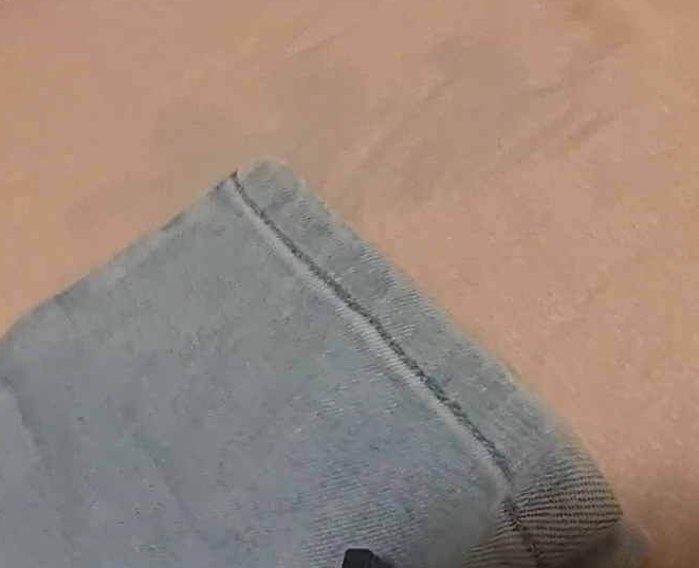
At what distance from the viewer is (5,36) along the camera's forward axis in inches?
15.81

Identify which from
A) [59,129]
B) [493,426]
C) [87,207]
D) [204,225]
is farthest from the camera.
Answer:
[59,129]

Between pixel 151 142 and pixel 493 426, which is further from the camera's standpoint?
pixel 151 142

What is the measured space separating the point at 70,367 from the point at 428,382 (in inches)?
3.83

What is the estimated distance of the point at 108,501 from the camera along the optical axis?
13.3 cm

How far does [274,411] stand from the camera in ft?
0.427

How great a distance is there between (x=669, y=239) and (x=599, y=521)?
2.79 inches

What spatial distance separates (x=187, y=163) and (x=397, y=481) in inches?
5.51

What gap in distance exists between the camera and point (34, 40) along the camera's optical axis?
36.6cm

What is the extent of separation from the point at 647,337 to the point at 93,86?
261mm

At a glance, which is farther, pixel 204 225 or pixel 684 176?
pixel 204 225

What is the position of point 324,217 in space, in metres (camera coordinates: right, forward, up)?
(-0.006, 0.159, 0.016)

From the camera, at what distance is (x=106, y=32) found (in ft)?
1.055

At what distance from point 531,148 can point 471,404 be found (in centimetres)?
8.0

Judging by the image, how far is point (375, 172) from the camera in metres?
0.180

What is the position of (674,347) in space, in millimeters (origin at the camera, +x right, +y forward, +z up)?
(68, 124, -12)

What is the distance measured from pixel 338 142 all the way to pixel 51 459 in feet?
0.391

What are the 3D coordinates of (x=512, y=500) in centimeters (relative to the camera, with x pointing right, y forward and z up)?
(2.9, 10.8, -3.8)

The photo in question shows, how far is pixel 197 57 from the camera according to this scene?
0.260m

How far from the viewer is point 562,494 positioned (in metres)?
0.108

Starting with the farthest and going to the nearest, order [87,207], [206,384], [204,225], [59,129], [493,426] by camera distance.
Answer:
[59,129] > [87,207] > [204,225] > [206,384] > [493,426]

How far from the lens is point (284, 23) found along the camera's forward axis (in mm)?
254

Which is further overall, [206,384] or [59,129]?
[59,129]
